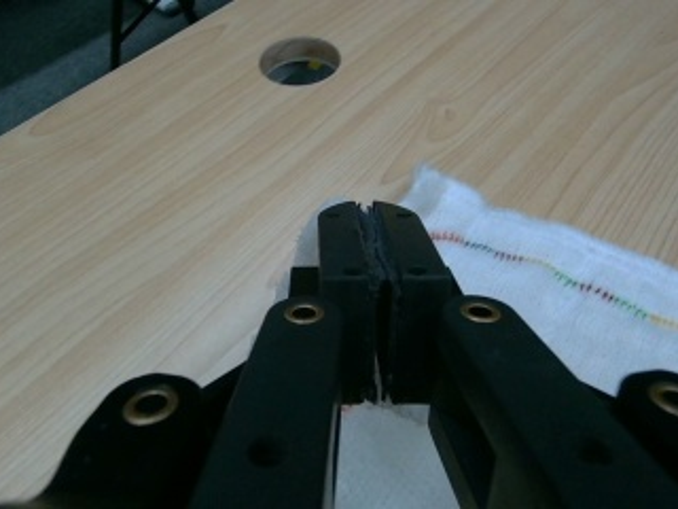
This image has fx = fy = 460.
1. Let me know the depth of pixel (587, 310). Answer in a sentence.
The range from the camera to pixel (587, 310) is 0.186 m.
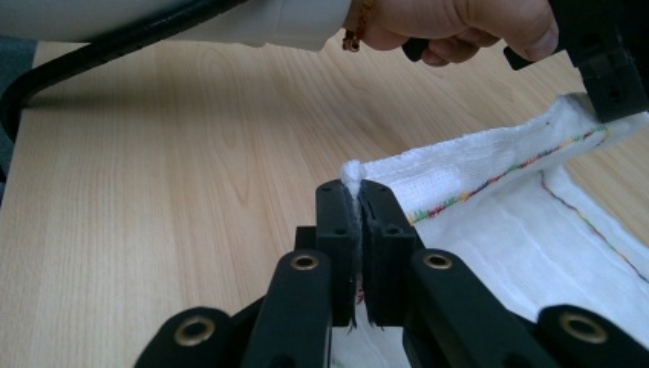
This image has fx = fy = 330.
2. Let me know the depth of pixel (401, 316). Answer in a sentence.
The range from the camera to pixel (401, 316) is 0.079 m.
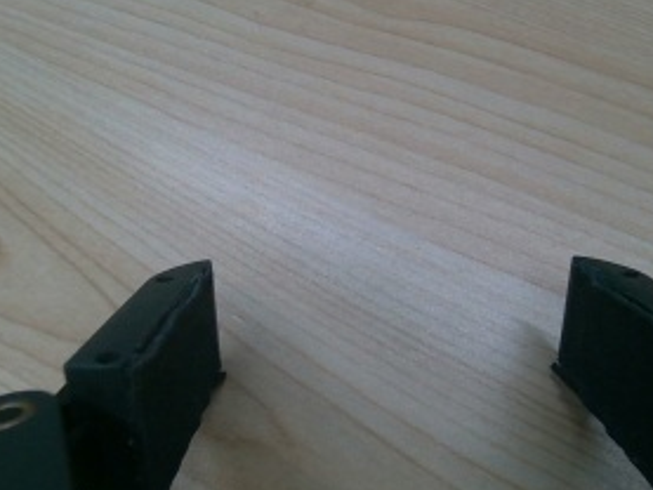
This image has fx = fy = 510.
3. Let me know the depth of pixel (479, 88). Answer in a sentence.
The range from the camera to pixel (479, 88) is 0.145 m.
